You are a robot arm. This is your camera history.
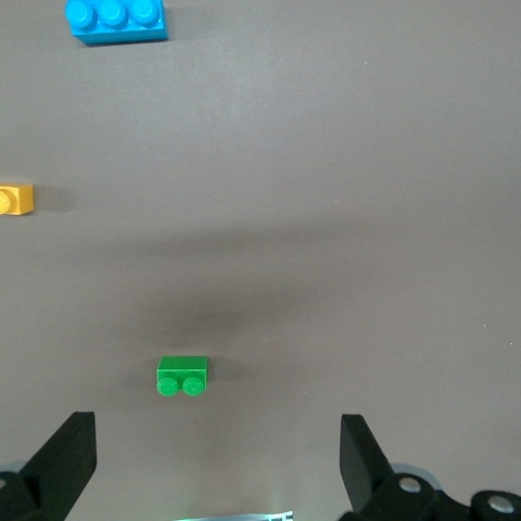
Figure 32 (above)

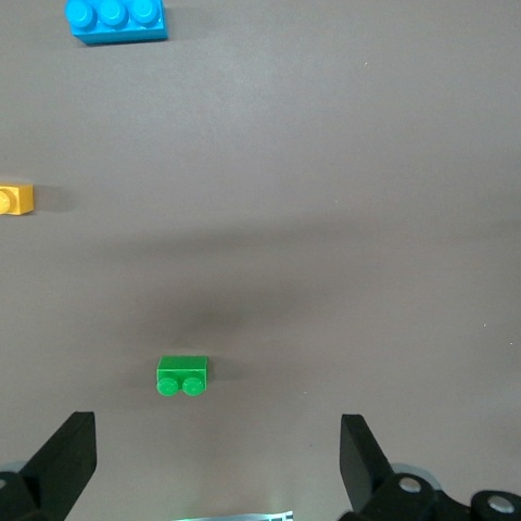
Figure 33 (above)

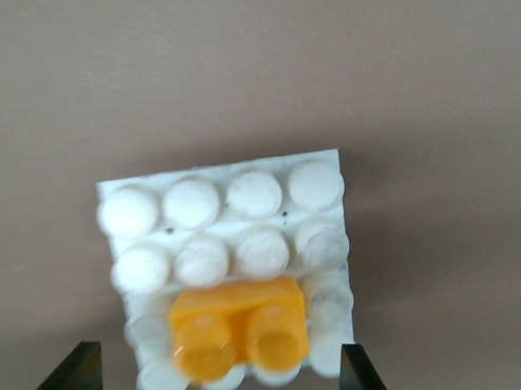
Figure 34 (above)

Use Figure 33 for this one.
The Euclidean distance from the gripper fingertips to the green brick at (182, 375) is 39.6 centimeters.
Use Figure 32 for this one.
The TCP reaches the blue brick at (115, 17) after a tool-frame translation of 11.9 centimeters to the left, 28.4 centimeters up and 27.3 centimeters forward.
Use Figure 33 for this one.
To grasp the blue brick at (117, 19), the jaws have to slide left.
